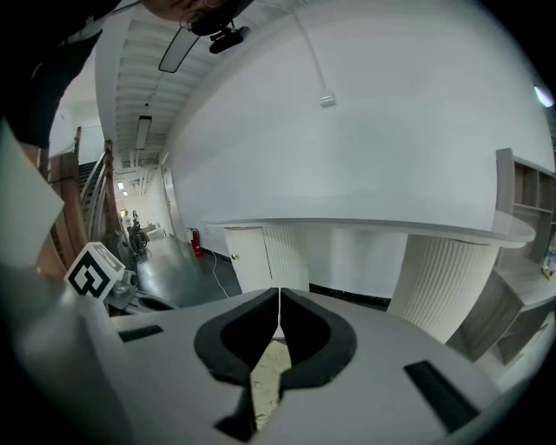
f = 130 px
Need depth of the spot at pixel <249, 203> from the camera. Tell me briefly.

Approximately 1116 mm.

The spot at pixel <327, 188> vs the spot at pixel <208, 120>: is the first one nearer the camera? True or false?

true

Compute the depth of the spot at pixel <221, 279> in camera coordinates. Tell me briefly.

About 1319 mm.

From the camera, how far is the spot at pixel <250, 270>? Tell me briefly.

Close to 512 mm.

Pick the farther one: the spot at pixel <208, 292> or the spot at pixel <327, 149>. Tell me briefly.

It's the spot at pixel <208, 292>.

Find the real distance, not the image one, between the spot at pixel <250, 270> and the spot at pixel <208, 292>. Tell me briefly.

About 993 mm, straight-line.

Tell me how far it is between the spot at pixel <327, 149> and the spot at pixel <249, 203>. Tell me briefly.

It comes to 736 mm.

